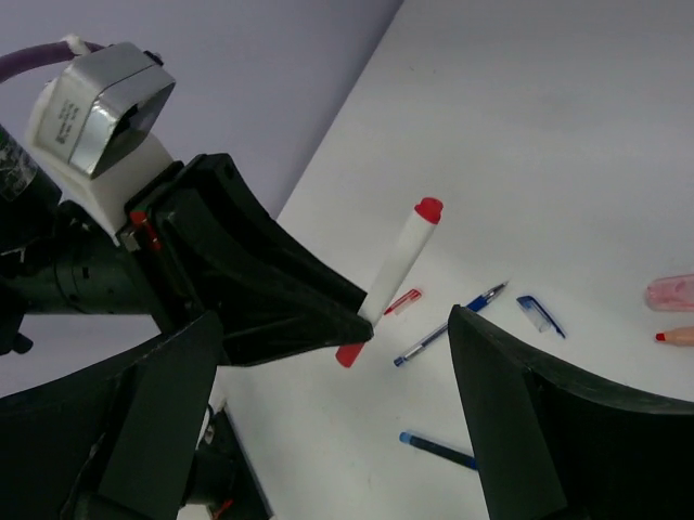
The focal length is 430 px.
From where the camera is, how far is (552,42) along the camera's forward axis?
44.5 cm

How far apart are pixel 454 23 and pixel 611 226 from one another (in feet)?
1.30

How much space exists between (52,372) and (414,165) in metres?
0.66

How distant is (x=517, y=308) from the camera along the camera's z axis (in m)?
0.36

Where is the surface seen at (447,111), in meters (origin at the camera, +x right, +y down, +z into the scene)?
(0.120, -0.187, 0.524)

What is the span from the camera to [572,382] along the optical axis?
82 mm

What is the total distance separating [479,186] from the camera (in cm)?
44.3

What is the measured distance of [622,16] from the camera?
0.40 metres

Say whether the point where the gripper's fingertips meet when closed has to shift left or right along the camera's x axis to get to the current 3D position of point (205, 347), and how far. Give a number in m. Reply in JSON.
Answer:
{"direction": "left", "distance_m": 0.040}

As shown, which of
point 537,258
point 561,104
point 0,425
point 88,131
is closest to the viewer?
point 0,425

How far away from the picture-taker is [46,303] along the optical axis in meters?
0.23

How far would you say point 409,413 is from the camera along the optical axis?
0.40 m

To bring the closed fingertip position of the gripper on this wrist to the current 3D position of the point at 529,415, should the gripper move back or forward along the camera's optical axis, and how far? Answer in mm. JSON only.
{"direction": "back", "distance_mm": 65}

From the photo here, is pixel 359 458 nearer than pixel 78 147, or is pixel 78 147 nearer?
pixel 78 147

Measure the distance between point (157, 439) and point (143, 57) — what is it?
146mm

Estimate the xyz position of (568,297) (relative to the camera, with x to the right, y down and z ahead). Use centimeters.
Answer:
(17.3, 2.7, 33.6)

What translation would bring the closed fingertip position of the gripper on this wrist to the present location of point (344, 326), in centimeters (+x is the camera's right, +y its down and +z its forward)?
(0.3, 1.4, 7.6)

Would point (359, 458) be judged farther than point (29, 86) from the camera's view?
No

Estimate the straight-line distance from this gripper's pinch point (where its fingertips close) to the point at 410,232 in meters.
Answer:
0.07

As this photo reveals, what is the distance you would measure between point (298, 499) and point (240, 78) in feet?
1.92

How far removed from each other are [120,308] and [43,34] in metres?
0.50

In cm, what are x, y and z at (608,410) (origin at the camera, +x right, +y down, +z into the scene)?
(3.9, 2.2, 6.3)

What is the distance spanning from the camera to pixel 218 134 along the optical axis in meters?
0.67

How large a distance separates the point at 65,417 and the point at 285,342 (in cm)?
16.4

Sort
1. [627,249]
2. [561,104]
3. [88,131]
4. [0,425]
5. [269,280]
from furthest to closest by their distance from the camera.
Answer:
1. [561,104]
2. [627,249]
3. [269,280]
4. [88,131]
5. [0,425]

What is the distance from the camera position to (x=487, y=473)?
11.2cm

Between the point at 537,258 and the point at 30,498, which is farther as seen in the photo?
the point at 537,258
